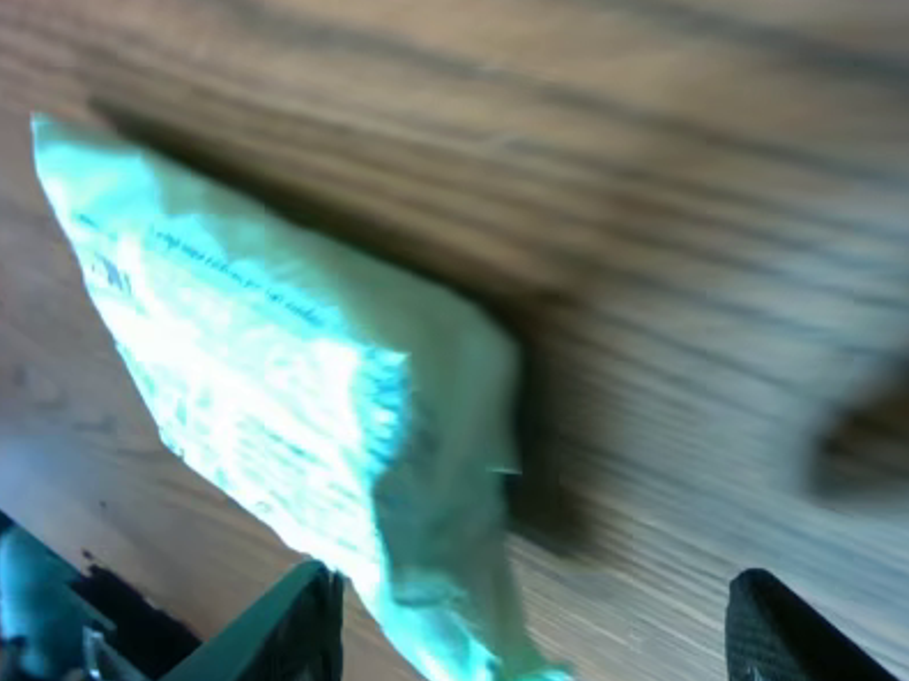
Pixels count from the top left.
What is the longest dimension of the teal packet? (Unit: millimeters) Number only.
115
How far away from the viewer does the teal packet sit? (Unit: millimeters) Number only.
113
